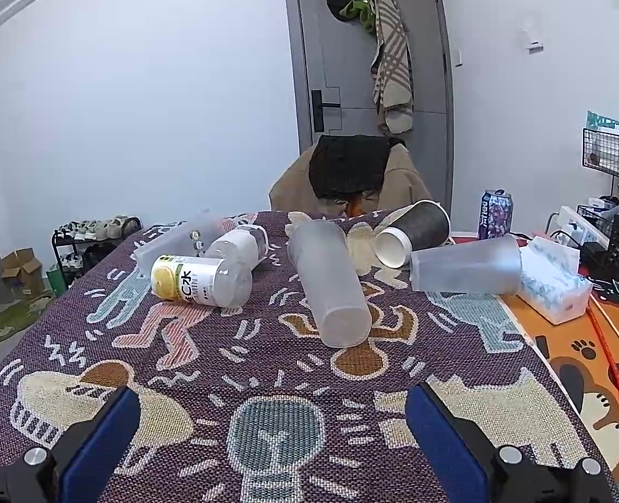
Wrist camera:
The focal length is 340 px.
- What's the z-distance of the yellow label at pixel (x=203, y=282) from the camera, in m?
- 0.40 m
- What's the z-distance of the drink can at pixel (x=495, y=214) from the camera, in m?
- 0.55 m
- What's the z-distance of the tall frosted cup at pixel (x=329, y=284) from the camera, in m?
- 0.36 m
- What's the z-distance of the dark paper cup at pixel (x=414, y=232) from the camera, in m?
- 0.51 m
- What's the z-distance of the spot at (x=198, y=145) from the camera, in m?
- 1.80 m
